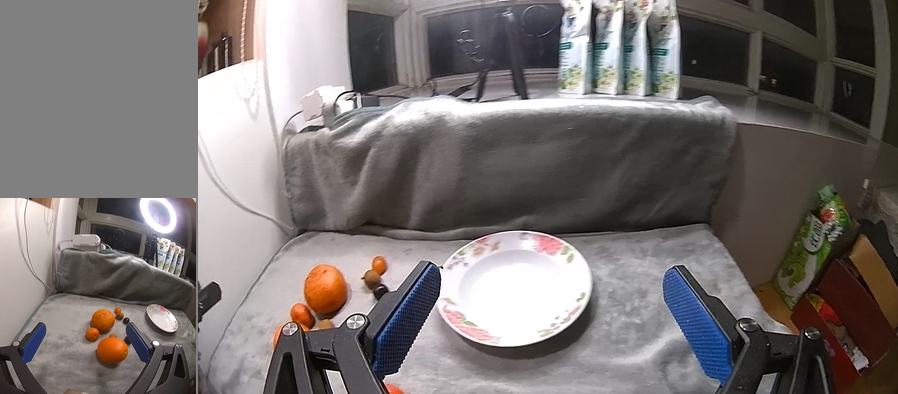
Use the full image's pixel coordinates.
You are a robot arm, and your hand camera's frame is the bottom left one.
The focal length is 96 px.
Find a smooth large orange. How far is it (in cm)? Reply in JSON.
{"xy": [112, 350], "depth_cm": 16.7}
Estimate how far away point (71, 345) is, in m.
0.223
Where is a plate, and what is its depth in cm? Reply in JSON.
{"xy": [162, 320], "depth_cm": 31.7}
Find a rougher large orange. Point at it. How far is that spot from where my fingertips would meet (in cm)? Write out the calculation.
Where the fingertips would meet: at (86, 320), depth: about 13.1 cm
Rougher large orange: at (103, 320), depth: about 26.2 cm
Ahead = object depth - fingertip depth = 26.2 - 13.1 = 13.1 cm
Right of the fingertips: about 4.8 cm
Down from the fingertips: about 3.6 cm
Total distance = sqrt(ahead^2 + right^2 + down^2) = sqrt(13.1^2 + 4.8^2 + 3.6^2) = 14.4 cm
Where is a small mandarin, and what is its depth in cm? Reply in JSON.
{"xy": [92, 334], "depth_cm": 24.0}
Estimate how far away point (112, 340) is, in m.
0.189
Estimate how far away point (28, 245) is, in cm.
22.0
